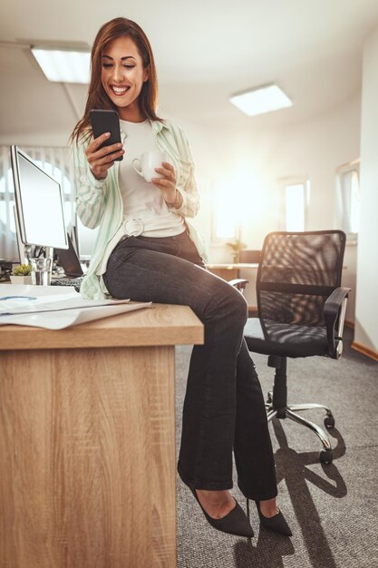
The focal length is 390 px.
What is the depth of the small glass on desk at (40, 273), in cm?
156.1
